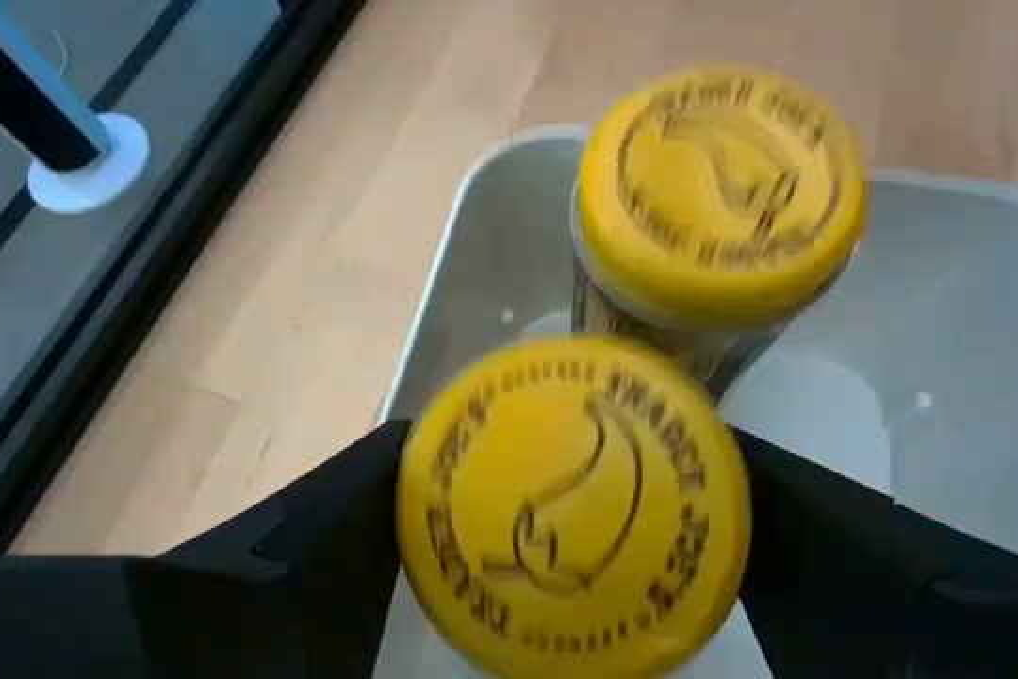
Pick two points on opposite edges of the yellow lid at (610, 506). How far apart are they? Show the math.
Physical size ≈ 4.6 cm
Opposite edges: (398, 506), (747, 506)
Size in the image = 747 - 398 = 349 px
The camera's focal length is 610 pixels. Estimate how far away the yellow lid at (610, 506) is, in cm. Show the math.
Distance = focal length × physical size / size in the image = 610 × 4.6 / 349 = 8.0 cm
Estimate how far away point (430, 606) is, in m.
0.079
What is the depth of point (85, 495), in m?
0.210
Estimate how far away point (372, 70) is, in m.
0.284
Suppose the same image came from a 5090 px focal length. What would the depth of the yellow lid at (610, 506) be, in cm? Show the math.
Distance = focal length × physical size / size in the image = 5090 × 4.6 / 349 = 67.1 cm
